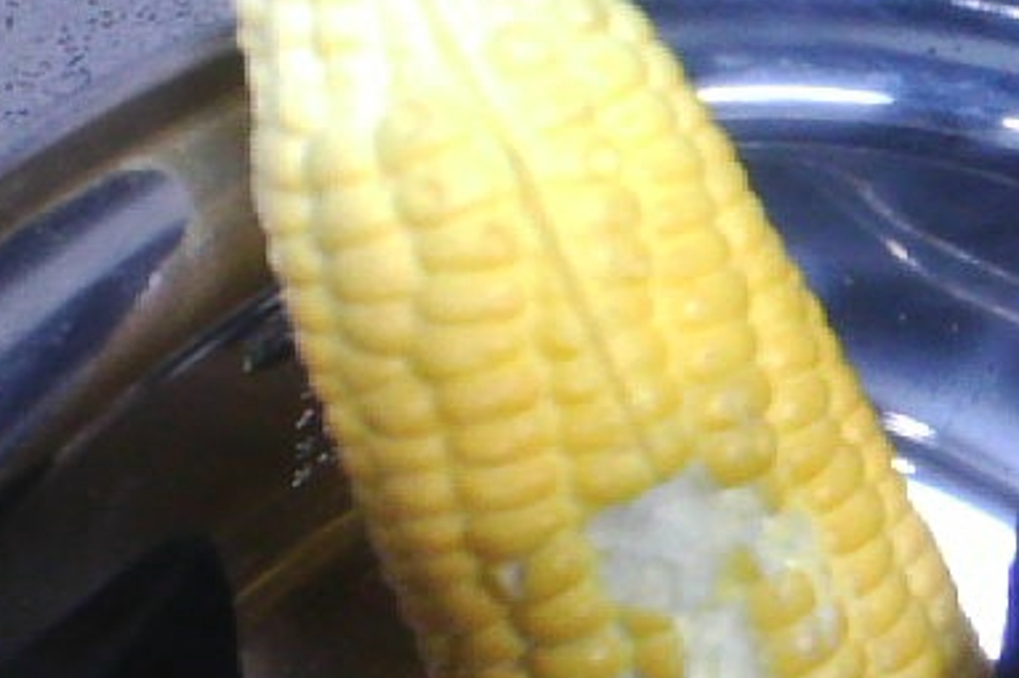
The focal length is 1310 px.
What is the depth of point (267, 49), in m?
0.094
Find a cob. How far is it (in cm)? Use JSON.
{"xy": [703, 660], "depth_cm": 9.8}
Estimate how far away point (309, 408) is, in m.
0.155
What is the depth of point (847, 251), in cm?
17.0
